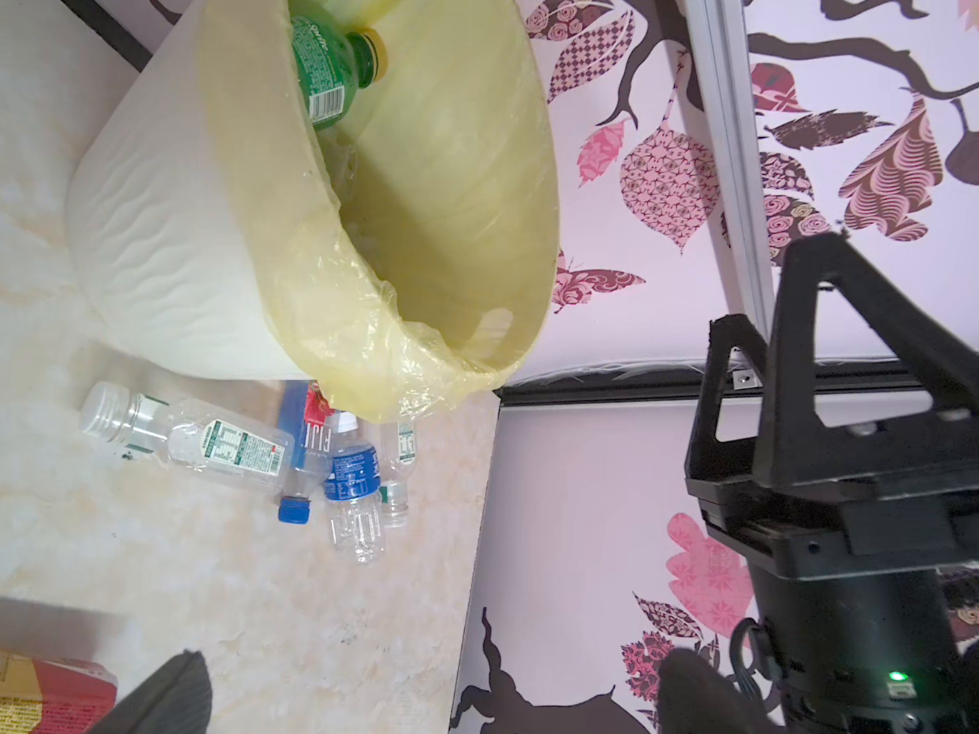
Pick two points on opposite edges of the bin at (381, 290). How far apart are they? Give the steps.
Actual span ≈ 36.8 cm
Opposite edges: (66, 210), (557, 210)
Span in pixels = 557 − 66 = 491 px
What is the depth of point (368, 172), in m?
0.446
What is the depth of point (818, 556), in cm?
14.7
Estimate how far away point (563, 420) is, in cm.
88.5
